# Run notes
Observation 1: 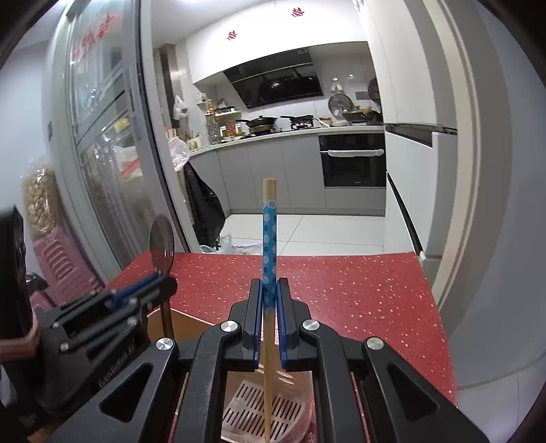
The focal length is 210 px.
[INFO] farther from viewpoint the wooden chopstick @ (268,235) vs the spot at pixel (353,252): spot at pixel (353,252)
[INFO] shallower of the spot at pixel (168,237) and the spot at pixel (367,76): spot at pixel (168,237)
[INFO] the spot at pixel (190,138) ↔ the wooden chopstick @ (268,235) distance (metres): 2.40
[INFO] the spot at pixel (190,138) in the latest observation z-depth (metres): 2.09
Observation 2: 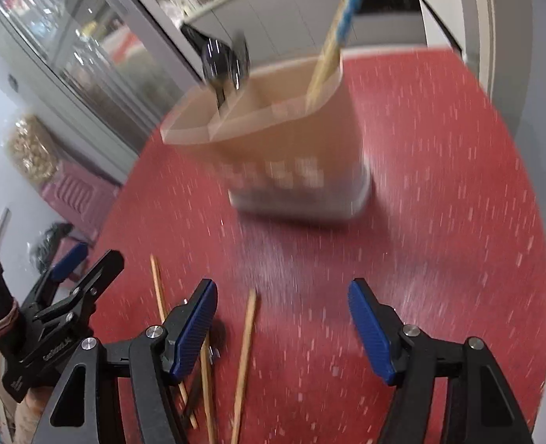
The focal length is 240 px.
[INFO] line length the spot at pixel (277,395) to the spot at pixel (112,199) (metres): 1.53
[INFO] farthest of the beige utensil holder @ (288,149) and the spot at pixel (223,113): spot at pixel (223,113)
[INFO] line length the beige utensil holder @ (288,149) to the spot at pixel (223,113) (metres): 0.07
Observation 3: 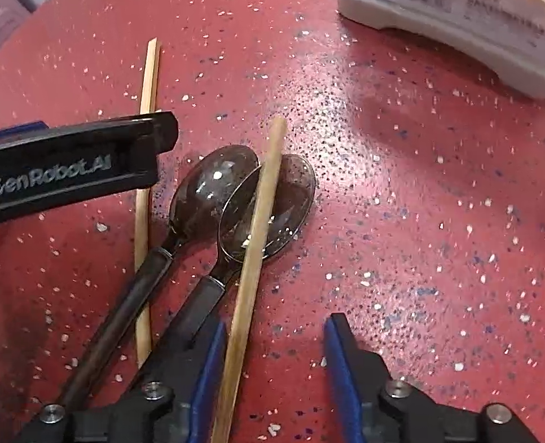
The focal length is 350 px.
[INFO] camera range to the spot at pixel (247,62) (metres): 0.19
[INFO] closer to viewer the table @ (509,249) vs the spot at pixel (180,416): spot at pixel (180,416)
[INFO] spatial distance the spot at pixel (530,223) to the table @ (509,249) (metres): 0.02
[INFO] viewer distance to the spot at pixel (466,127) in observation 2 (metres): 0.19
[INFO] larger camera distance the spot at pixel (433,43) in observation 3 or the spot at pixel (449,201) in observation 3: spot at pixel (433,43) in observation 3
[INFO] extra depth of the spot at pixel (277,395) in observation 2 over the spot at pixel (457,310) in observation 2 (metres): 0.03
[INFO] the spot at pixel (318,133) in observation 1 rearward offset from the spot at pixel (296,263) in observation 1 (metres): 1.11
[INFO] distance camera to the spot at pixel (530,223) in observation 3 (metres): 0.13
